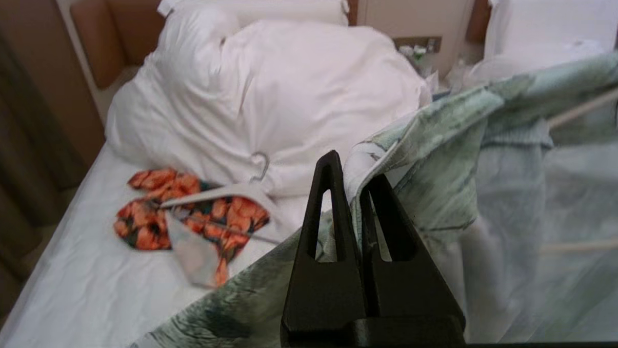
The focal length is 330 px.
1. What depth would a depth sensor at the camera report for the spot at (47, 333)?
26.3 inches.
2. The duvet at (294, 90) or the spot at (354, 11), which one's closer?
The duvet at (294, 90).
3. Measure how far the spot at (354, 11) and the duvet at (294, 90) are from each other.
35.5 inches.
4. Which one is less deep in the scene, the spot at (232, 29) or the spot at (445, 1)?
The spot at (232, 29).
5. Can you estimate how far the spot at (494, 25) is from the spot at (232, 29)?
50.2 inches.
